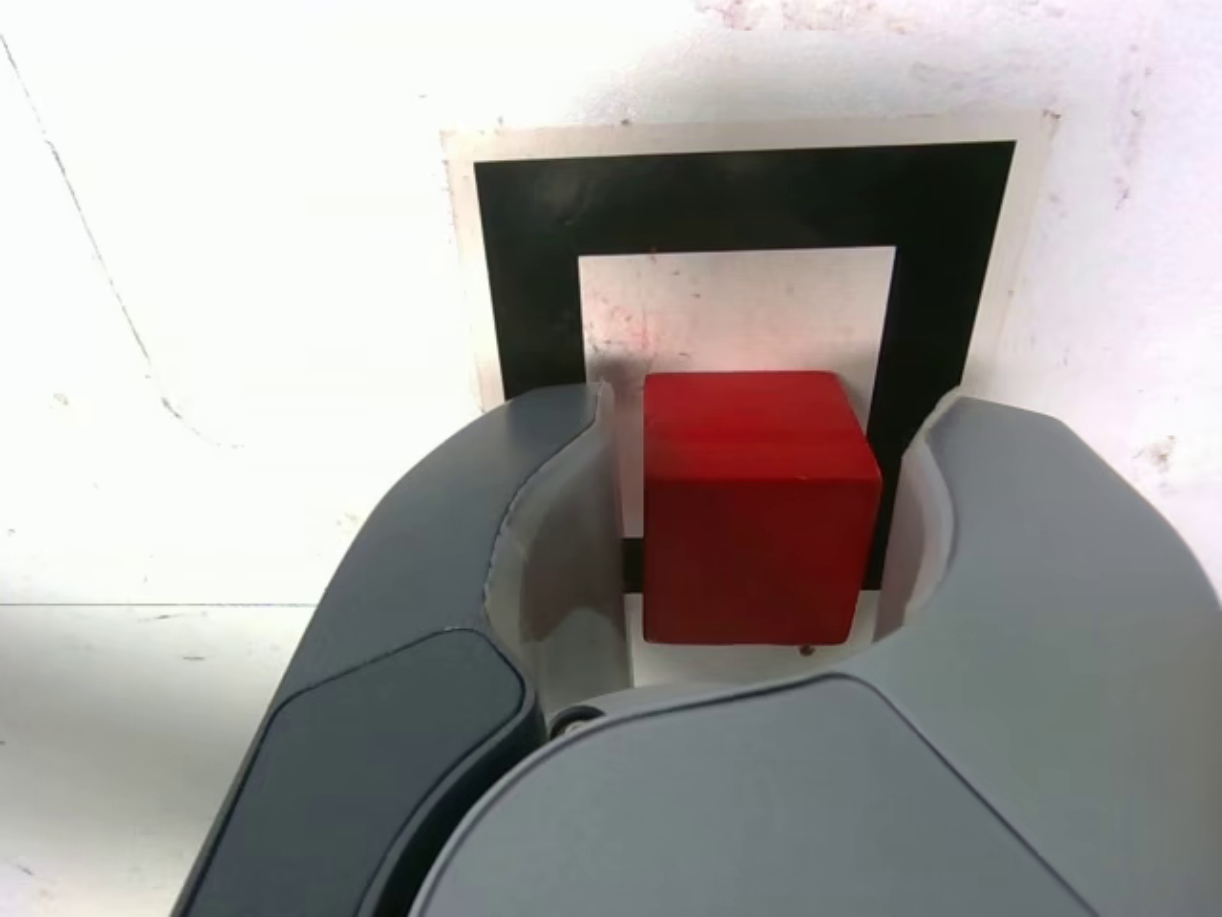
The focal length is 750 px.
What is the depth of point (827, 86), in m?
0.128
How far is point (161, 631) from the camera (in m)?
0.208
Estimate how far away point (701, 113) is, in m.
0.131
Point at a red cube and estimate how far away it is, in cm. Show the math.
Pixel: (760, 469)
Opposite edges: (644, 509), (877, 509)
Span in pixels = 877 - 644 = 233 px
Physical span ≈ 3.9 cm
Distance from the camera = focal length × physical span / span in pixels = 750 × 3.9 / 233 = 12.6 cm
